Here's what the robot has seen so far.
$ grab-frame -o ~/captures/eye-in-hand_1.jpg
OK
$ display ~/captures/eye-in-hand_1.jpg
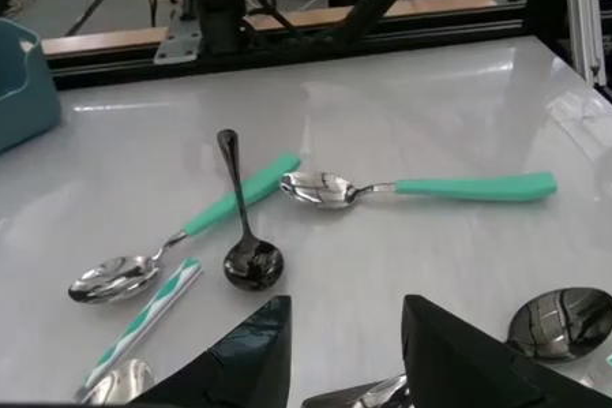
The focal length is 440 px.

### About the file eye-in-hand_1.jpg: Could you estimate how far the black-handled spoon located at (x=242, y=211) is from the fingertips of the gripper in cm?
22.3

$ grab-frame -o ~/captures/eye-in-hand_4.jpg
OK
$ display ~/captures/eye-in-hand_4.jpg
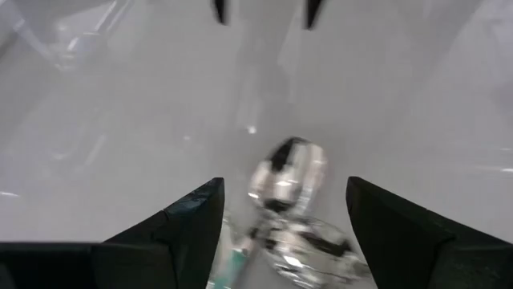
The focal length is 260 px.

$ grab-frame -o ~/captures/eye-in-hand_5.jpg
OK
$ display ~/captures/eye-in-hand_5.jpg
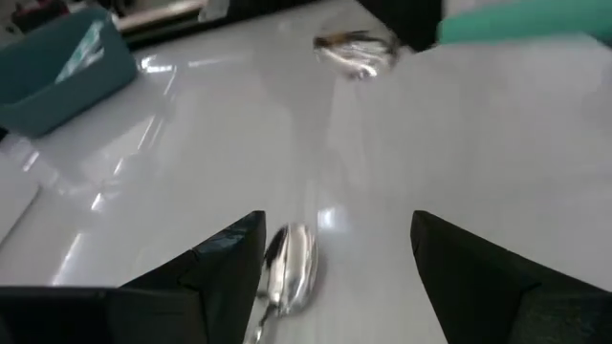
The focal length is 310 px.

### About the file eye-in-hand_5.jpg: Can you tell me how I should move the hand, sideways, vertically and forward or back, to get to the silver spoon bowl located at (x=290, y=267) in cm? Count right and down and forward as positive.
[-2.2, 7.1, 7.3]

